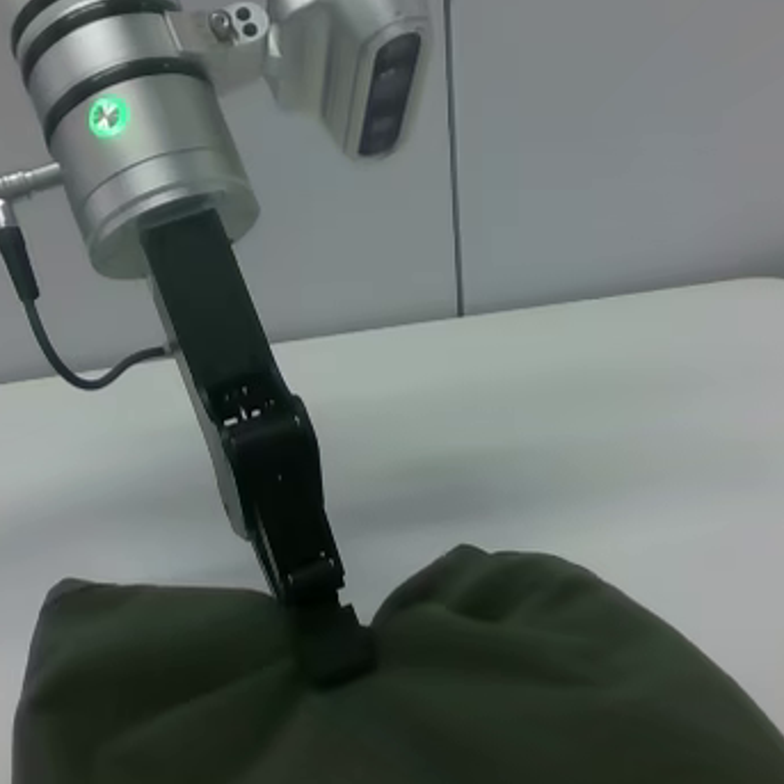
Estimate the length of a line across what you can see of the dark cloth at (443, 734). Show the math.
Physical size ≈ 22.1 cm
Endpoints: (14, 734), (780, 734)
Size in pixels = 780 − 14 = 766 px
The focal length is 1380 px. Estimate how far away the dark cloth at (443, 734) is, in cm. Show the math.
Distance = focal length × physical size ÷ size in pixels = 1380 × 22.1 ÷ 766 = 39.8 cm
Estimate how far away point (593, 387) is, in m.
0.690
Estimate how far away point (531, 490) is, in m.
0.587
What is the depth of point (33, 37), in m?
0.424
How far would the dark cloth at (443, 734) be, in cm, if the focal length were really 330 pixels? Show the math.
Distance = focal length × physical size ÷ size in pixels = 330 × 22.1 ÷ 766 = 9.5 cm
